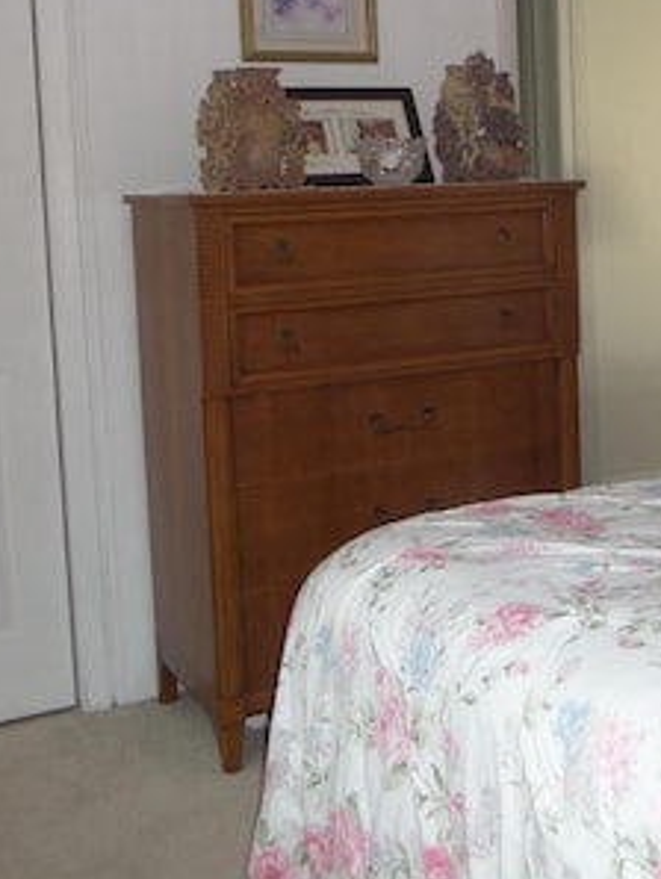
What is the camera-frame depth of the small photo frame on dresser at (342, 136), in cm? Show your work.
Edges: (287, 89), (434, 179)
True size parallel to the image plane: about 40.0 cm
Apparent size = sqrt((434 - 287)^2 + (179 - 89)^2) = 172 px
Focal length: about 1460 px
Depth = focal length * true size / apparent size = 1460 * 40.0 / 172 = 339.5 cm
